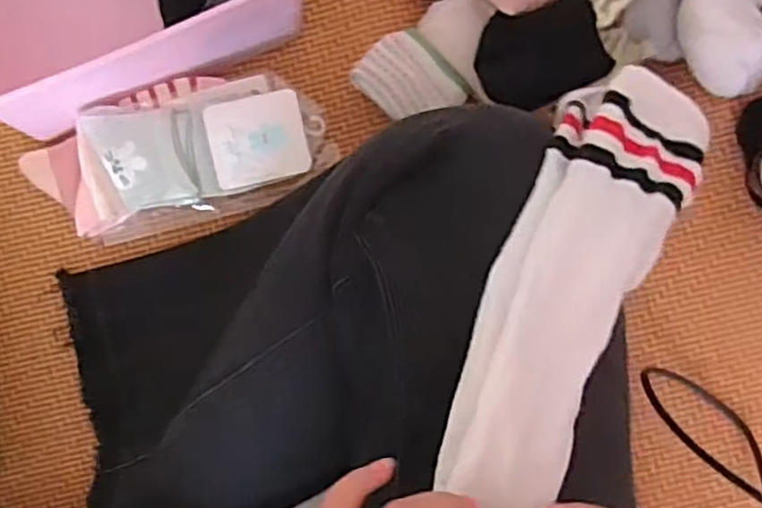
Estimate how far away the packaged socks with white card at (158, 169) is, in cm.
50.6
